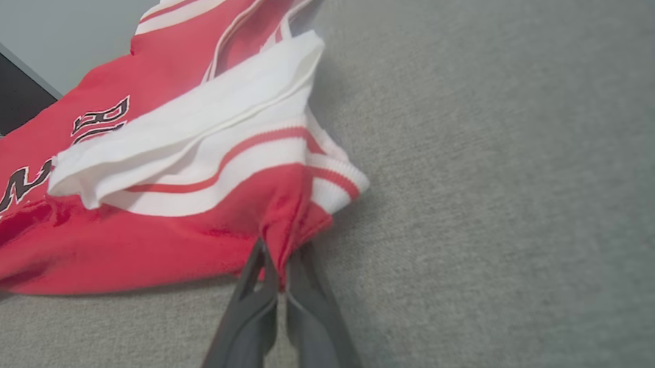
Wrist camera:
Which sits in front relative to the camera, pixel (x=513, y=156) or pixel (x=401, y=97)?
Pixel (x=513, y=156)
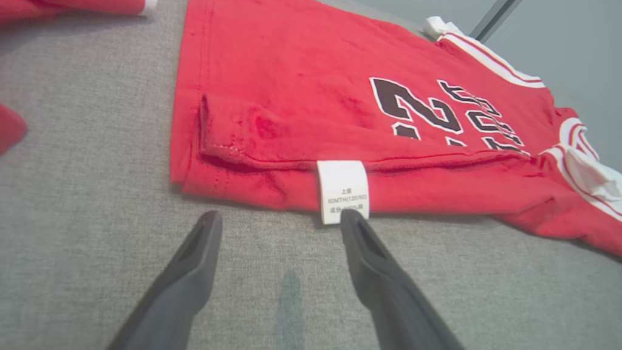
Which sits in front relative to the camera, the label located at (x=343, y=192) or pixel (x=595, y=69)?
The label located at (x=343, y=192)
